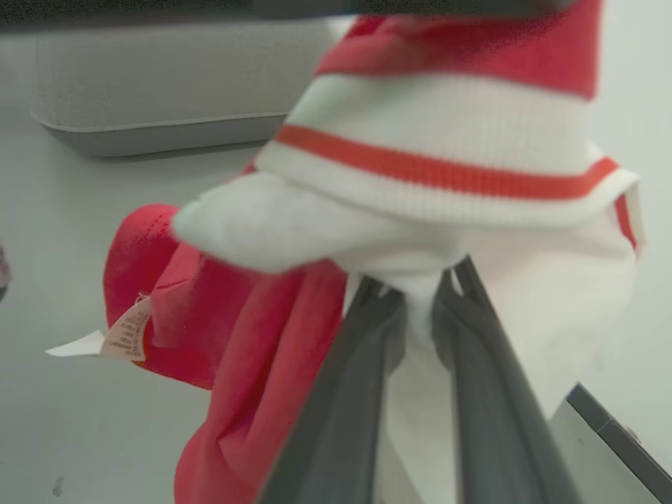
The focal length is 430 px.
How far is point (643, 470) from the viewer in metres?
0.55

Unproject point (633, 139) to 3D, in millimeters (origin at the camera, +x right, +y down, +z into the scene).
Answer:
(362, -137, 478)

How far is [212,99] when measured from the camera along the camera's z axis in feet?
2.20

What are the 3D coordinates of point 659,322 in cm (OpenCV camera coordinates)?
(39.9, 8.9, 49.3)

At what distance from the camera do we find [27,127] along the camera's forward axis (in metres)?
0.75

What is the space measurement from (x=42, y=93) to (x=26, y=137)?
0.13 metres

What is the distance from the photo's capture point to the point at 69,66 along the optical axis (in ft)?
1.99

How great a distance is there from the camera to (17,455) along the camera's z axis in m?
0.43

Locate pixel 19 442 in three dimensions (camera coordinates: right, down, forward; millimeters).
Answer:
(-285, 172, 435)

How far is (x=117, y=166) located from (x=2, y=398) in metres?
0.38

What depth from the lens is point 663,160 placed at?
0.45m

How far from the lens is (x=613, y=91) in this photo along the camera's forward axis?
0.49 m

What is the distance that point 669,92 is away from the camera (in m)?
0.43

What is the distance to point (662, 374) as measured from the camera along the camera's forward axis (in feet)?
1.64

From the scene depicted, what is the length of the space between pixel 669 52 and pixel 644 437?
48.8cm
